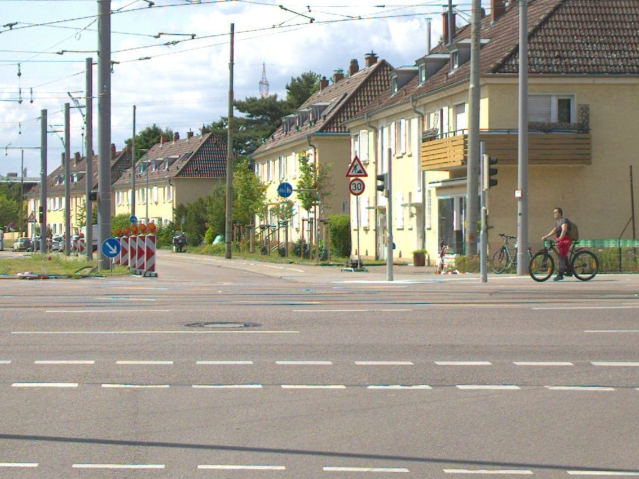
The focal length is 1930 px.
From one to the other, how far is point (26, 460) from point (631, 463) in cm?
359

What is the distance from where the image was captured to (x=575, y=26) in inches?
2546

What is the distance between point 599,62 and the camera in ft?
209

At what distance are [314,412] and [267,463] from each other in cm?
241

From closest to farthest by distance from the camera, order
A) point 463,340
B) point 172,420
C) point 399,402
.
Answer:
point 172,420, point 399,402, point 463,340

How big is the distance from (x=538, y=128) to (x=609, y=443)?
41.3 metres

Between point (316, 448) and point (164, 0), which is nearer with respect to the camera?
point (316, 448)

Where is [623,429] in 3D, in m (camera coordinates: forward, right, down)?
(13.23, 2.07, 1.29)

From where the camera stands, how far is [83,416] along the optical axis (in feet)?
43.8

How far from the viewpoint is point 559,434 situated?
42.1 feet

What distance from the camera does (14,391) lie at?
14.8 meters

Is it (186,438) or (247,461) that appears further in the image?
(186,438)

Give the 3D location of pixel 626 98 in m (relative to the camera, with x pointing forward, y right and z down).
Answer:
(63.59, 10.05, -4.59)

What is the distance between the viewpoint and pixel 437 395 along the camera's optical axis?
1515 cm

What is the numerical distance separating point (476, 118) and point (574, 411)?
54.7m

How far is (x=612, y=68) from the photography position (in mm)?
63687

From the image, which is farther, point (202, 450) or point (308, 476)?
point (202, 450)

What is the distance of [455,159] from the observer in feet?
216

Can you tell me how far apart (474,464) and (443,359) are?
20.8 ft

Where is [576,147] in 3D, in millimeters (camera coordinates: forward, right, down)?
(62310, 8251, -2929)

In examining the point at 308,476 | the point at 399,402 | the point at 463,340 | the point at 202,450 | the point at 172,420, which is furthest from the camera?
the point at 463,340

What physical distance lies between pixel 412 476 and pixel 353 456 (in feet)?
2.70

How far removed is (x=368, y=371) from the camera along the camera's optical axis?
54.5 ft
